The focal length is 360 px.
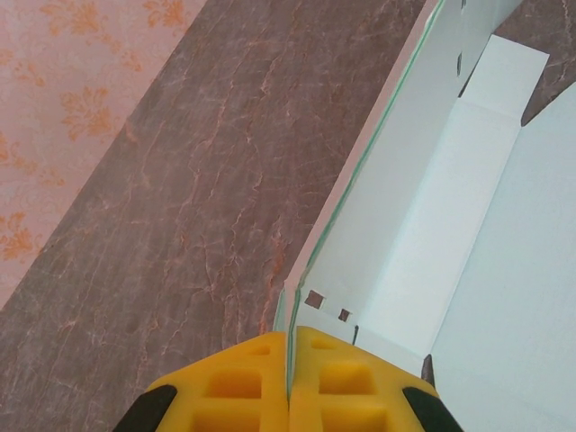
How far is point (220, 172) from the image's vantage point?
29.3 centimetres

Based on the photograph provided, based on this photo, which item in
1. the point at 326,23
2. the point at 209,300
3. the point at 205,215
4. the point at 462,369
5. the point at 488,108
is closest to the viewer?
the point at 462,369

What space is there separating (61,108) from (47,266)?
0.154 m

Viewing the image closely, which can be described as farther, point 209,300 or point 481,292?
point 209,300

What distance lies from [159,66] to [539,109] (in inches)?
14.00

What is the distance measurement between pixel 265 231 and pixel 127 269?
131 mm

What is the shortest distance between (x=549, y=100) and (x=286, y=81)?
186 mm

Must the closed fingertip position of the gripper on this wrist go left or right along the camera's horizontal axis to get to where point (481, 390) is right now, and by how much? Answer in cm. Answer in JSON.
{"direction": "right", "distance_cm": 9.7}

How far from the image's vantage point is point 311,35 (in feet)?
1.011

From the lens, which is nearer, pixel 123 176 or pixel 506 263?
pixel 506 263

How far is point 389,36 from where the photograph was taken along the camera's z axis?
0.890 ft

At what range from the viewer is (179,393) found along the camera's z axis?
0.202ft

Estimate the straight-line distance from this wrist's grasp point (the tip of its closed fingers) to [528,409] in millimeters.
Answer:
135

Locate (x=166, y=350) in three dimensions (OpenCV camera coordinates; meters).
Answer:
(-0.083, 0.095, 0.251)

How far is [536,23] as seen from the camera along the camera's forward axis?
22.4 cm

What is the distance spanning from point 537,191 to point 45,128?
1.289ft

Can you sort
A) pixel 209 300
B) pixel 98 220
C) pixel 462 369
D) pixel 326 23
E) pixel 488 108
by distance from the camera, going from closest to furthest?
pixel 462 369 < pixel 488 108 < pixel 209 300 < pixel 326 23 < pixel 98 220

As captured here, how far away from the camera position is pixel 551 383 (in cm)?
15.7

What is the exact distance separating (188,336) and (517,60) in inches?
11.04

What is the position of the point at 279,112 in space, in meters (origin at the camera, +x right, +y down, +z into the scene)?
(-0.003, -0.086, 0.290)

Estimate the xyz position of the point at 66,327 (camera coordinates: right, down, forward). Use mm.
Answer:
(-188, 95, 303)

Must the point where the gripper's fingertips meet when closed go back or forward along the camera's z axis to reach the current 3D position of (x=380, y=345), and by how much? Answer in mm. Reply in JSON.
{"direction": "forward", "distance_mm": 108}

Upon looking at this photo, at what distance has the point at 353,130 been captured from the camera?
0.253m

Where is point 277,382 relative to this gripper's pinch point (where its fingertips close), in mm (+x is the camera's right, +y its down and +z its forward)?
(-2, -4, -28)

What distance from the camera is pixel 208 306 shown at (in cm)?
25.0

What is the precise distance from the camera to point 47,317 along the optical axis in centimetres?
31.7

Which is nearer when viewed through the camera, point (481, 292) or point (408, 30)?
point (481, 292)
